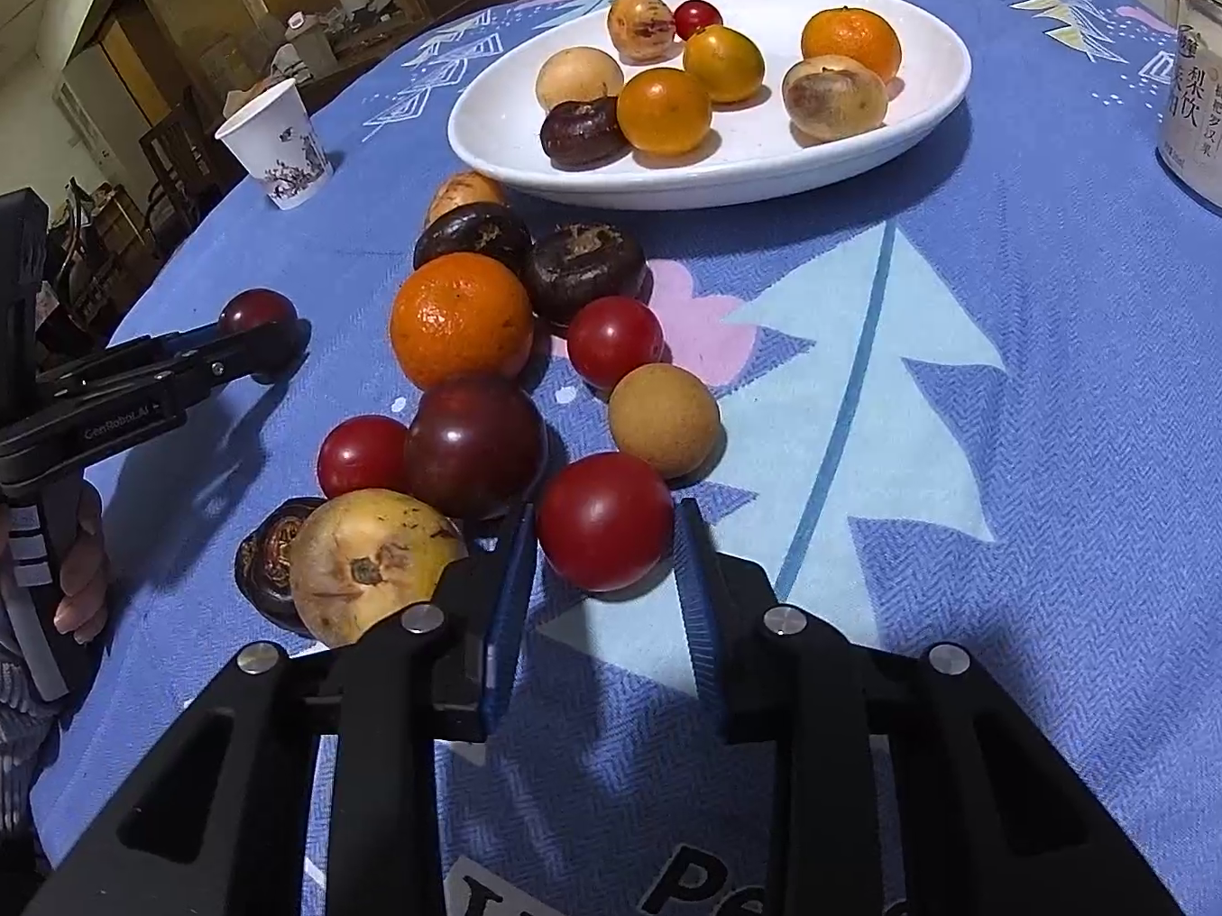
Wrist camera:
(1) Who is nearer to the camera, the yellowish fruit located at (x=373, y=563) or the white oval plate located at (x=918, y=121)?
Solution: yellowish fruit
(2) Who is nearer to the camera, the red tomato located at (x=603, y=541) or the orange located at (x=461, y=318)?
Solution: red tomato
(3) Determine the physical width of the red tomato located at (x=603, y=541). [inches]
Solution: 1.2
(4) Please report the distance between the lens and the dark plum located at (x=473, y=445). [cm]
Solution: 12.8
